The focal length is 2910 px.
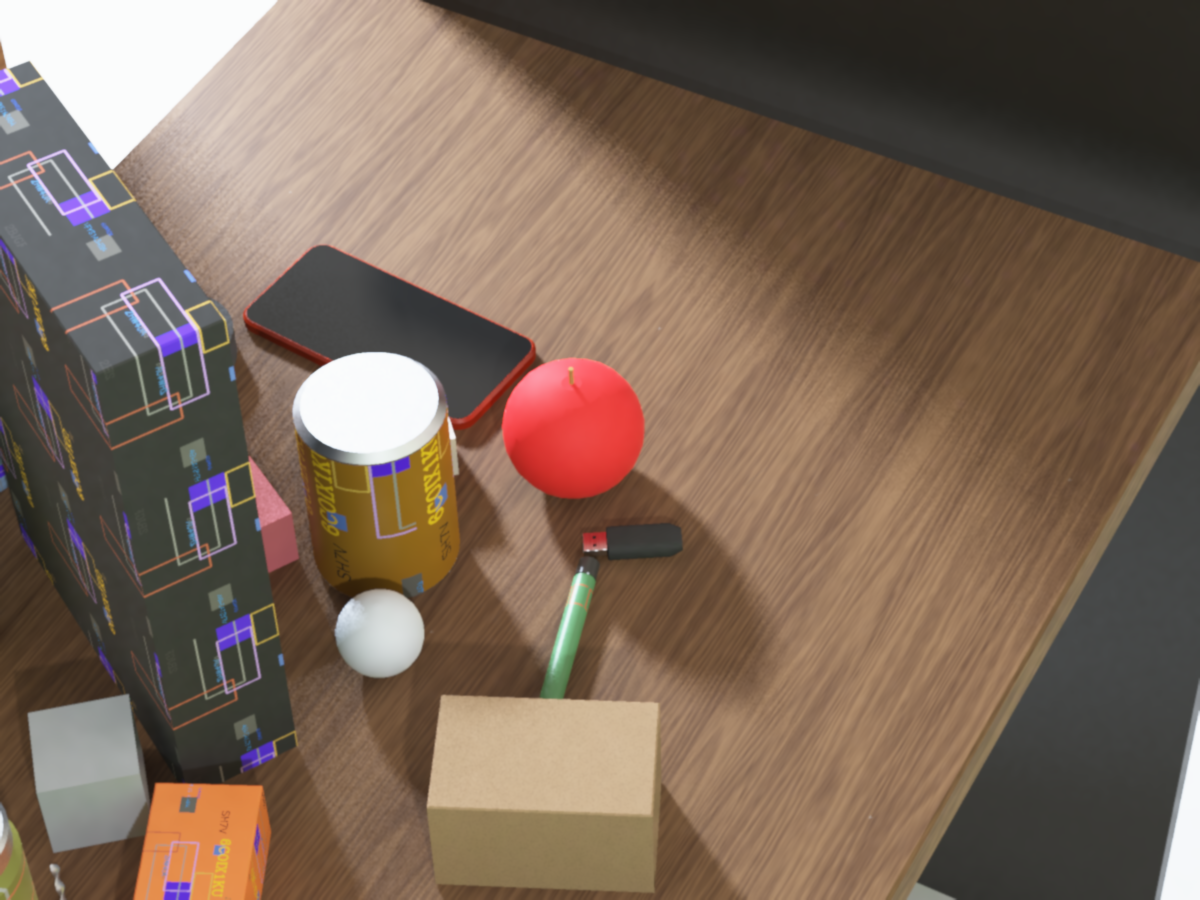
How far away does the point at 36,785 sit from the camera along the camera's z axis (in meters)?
1.32

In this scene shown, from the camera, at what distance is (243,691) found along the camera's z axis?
134.1cm

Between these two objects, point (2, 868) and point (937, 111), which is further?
point (937, 111)

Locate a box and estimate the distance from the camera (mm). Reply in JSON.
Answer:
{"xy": [546, 793], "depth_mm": 1294}

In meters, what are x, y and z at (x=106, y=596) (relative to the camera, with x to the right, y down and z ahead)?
(-0.228, 0.068, 1.342)

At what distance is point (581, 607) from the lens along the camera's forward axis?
1.43 meters

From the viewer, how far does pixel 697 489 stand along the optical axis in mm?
1496

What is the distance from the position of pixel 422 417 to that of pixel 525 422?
8.6 cm

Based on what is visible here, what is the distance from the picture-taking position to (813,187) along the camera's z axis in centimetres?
165.0

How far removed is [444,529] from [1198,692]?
68.7 cm

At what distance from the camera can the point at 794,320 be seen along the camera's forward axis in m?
1.58

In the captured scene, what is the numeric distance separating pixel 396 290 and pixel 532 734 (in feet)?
1.17

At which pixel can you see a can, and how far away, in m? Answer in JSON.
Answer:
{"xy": [378, 474], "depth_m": 1.375}

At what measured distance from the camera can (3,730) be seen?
1.40m

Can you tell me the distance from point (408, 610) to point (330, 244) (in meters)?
0.30

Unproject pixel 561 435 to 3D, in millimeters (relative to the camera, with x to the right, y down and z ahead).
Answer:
(-19, -7, 1447)

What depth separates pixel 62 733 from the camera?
1341 mm

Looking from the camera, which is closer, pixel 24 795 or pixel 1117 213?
pixel 24 795

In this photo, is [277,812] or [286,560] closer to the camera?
[277,812]
